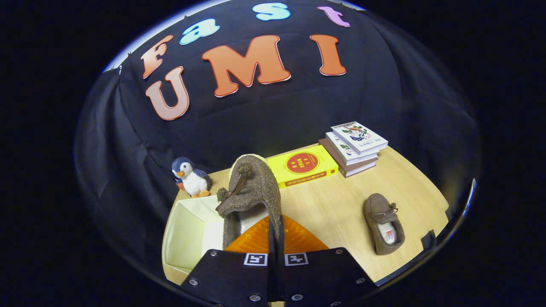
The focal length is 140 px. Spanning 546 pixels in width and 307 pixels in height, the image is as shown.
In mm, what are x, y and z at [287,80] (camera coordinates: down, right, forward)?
(-413, 47, 547)

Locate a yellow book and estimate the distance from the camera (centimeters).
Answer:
(303, 167), 53.4 centimeters

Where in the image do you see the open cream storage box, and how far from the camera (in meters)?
(187, 232), 0.307 meters

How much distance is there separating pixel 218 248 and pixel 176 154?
0.726 meters

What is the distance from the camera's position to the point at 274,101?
607mm

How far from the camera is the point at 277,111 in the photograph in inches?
25.12

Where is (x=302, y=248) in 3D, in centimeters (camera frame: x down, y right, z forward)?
(7.1, 1.8, 7.7)

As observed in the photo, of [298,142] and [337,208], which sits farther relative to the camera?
[298,142]

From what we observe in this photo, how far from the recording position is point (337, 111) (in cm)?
66.2

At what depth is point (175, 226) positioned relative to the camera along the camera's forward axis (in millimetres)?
273

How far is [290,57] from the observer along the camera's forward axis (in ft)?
1.548

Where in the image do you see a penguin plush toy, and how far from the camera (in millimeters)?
(190, 178), 515 millimeters

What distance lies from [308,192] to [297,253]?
41.9 cm

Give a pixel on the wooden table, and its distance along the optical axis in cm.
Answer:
(337, 209), 38.4 cm

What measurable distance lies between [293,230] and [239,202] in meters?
0.068

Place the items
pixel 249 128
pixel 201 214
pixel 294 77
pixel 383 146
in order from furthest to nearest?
pixel 249 128 > pixel 294 77 > pixel 383 146 > pixel 201 214

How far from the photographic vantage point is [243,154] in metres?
0.763

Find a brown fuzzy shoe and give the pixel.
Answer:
[251, 189]

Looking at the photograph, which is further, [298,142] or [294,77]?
[298,142]

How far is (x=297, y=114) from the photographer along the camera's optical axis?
657 mm

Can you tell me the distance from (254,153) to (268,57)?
22.76 inches

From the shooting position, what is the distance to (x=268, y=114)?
25.23 inches
